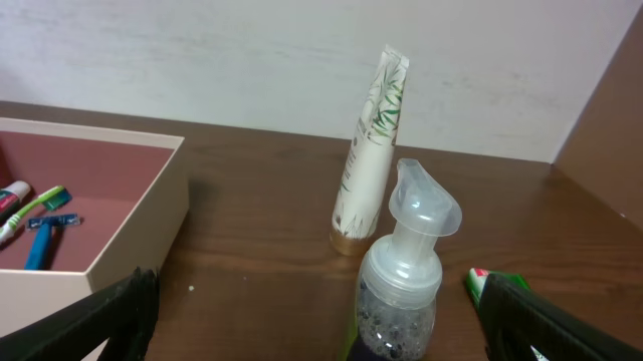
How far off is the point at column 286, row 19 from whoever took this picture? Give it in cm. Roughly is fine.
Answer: 51 cm
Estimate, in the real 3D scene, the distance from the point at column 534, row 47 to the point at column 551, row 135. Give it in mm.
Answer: 187 mm
